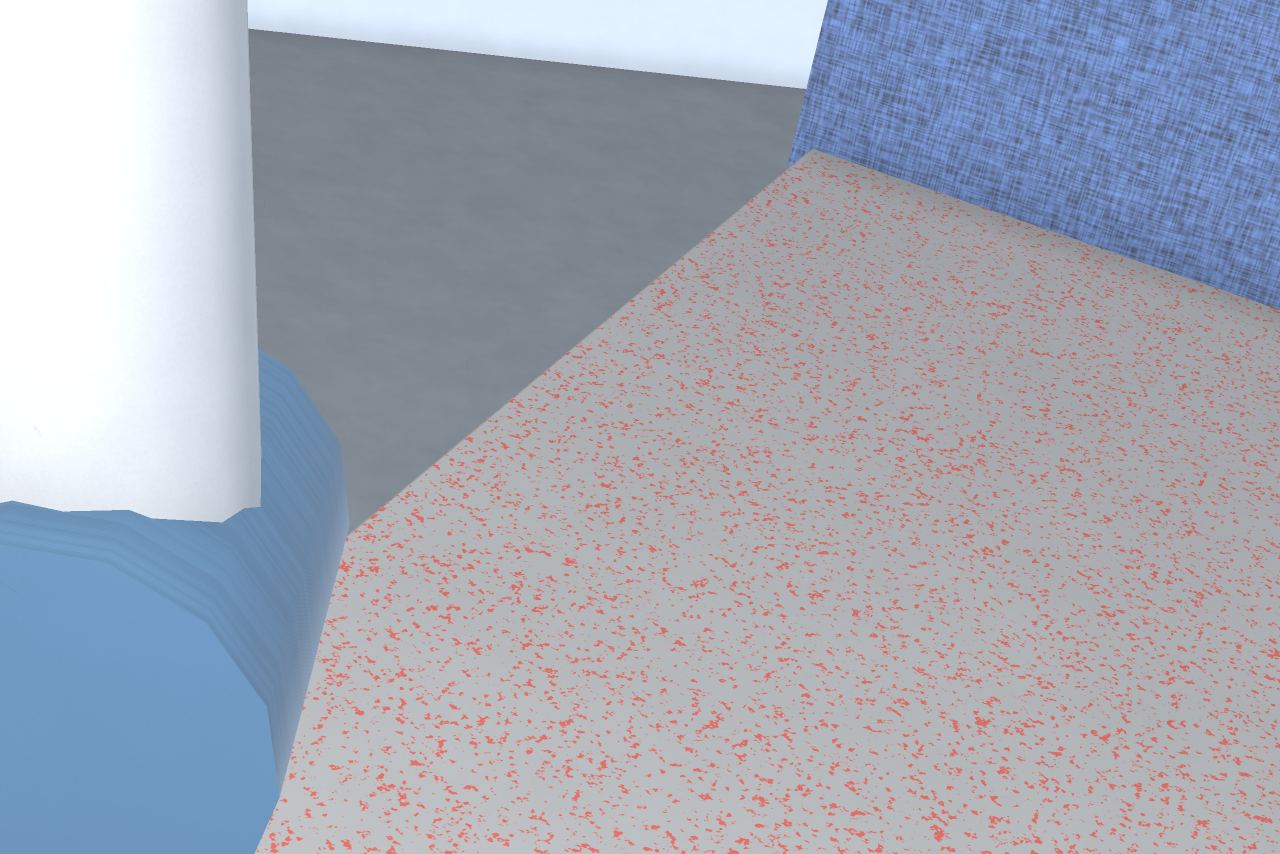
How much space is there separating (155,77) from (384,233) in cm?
227.6

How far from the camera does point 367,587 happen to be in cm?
87.1

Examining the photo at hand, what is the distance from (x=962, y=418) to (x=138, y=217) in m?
0.675

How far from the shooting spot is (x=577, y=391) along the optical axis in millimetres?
1034

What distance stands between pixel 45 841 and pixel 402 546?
0.406 m

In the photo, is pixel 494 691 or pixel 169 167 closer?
pixel 169 167

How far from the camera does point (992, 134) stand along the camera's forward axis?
129.4 cm

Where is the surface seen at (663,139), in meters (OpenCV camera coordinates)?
(0.031, -0.375, 3.120)

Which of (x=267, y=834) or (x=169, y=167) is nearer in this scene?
(x=169, y=167)

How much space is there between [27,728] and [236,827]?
0.155 ft

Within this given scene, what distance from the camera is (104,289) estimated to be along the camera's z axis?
458 mm

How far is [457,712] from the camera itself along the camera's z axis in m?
0.815

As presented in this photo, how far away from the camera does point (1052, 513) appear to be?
1022 mm

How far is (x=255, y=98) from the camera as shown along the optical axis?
297.4 centimetres

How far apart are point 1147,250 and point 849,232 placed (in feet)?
0.552

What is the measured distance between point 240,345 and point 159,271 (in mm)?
34

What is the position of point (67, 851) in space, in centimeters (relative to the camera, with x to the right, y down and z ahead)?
(-11.9, 8.8, 49.8)

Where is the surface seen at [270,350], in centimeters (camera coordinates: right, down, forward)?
(-37.3, -7.7, 241.5)

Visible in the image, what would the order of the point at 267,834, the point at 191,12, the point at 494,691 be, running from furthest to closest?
the point at 494,691, the point at 267,834, the point at 191,12

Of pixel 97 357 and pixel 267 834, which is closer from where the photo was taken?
pixel 97 357

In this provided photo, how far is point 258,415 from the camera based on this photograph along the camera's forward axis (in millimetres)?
512

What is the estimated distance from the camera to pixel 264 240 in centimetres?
263.1

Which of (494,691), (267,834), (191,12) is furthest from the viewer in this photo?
(494,691)
